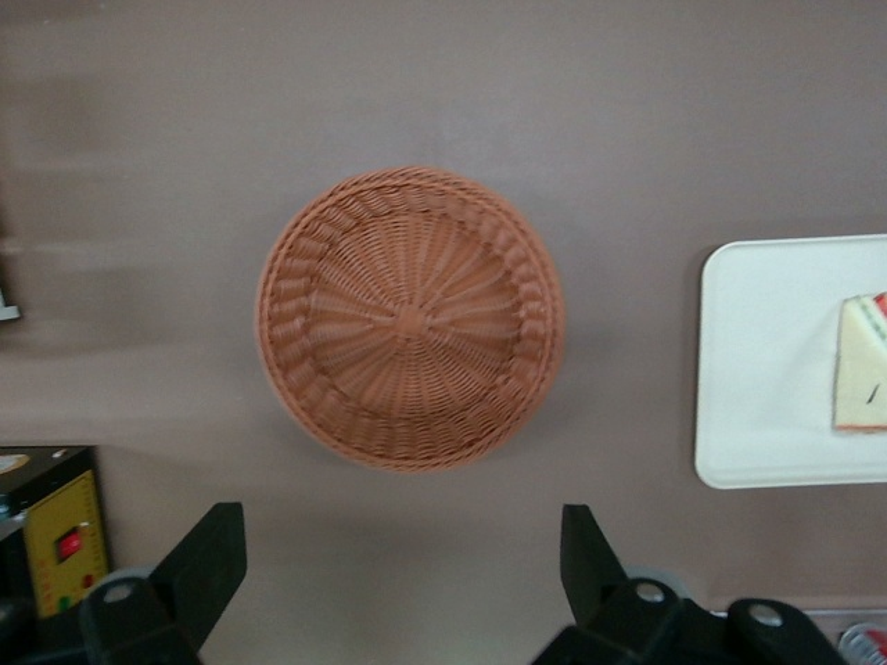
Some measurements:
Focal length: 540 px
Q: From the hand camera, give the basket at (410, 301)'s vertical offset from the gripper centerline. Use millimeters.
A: up by 26 mm
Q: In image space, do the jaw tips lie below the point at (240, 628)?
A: no
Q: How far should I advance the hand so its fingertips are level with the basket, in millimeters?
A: approximately 398 mm
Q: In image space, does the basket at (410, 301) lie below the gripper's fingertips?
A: no
